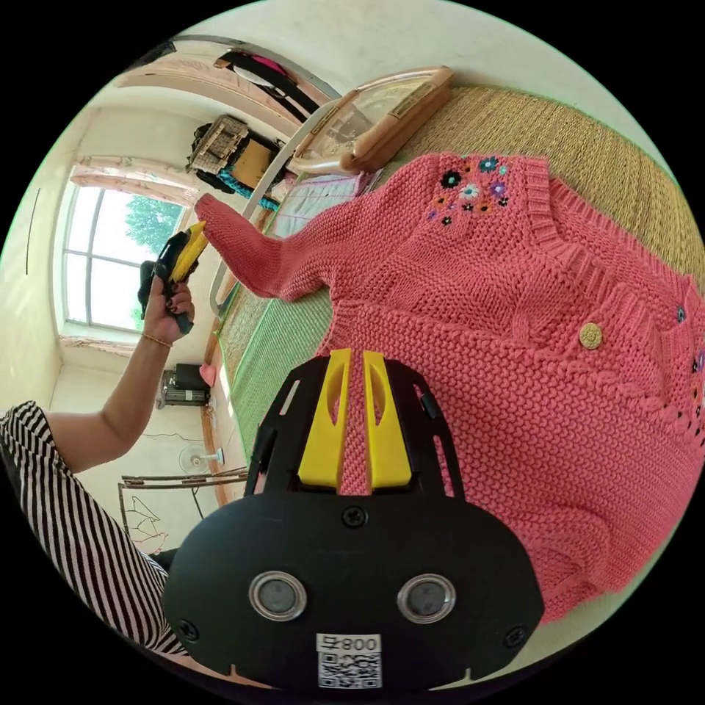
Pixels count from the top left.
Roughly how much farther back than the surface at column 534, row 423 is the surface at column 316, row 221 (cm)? ~18.7 cm
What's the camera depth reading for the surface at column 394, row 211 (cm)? ~22.9 cm
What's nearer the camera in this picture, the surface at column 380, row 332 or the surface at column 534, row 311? The surface at column 534, row 311
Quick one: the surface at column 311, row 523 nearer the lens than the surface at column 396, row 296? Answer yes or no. Yes
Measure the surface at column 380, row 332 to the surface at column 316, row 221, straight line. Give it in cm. ~23.9 cm
